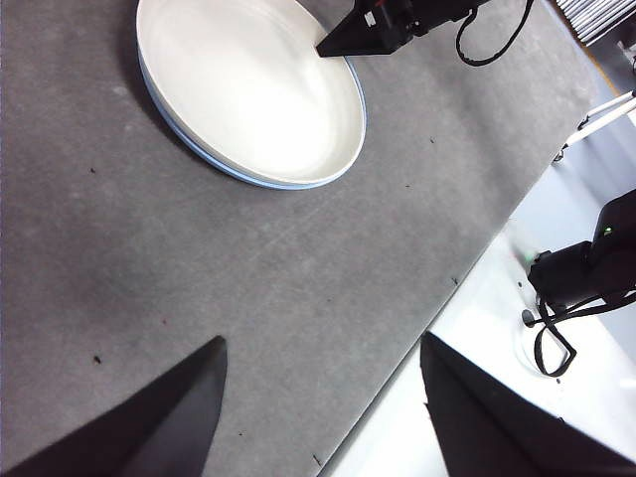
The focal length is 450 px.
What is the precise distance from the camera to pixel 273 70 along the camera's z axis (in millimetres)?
411

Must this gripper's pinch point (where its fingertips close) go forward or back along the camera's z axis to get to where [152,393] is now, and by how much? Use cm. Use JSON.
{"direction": "back", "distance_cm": 3.3}

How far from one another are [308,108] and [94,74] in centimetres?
17.6

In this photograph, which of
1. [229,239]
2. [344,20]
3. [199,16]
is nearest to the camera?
[229,239]

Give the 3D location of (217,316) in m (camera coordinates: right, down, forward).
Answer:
(-0.075, 0.053, 0.311)

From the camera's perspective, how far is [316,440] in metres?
0.319

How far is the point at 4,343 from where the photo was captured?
0.243 metres

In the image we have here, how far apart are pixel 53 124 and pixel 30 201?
5.5 centimetres

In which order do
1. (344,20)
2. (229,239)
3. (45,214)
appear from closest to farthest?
(45,214) < (229,239) < (344,20)

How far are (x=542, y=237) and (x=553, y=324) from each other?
0.381ft

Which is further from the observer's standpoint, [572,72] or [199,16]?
[572,72]

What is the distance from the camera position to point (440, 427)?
0.345 feet

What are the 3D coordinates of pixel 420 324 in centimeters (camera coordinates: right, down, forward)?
(8.6, 7.7, 40.7)

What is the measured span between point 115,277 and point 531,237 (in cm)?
45.8

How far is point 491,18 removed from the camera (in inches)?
27.06

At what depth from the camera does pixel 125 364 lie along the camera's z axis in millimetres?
271

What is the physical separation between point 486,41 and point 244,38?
40.8 centimetres

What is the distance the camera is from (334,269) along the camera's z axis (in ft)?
1.237

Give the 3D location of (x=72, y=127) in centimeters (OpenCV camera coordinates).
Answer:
(-16.7, -7.3, 29.9)

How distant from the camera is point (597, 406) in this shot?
1.646 feet

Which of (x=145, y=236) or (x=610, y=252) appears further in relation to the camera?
(x=610, y=252)

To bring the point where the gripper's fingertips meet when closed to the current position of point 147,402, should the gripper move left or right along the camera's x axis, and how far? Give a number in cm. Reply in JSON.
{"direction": "left", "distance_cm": 3.5}

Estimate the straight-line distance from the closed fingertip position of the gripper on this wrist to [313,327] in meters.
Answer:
0.228

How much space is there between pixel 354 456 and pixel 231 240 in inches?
7.16

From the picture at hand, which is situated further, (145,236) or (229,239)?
(229,239)

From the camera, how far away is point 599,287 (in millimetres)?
438

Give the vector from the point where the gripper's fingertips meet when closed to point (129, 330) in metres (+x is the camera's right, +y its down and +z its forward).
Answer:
(-0.121, 0.026, 0.155)
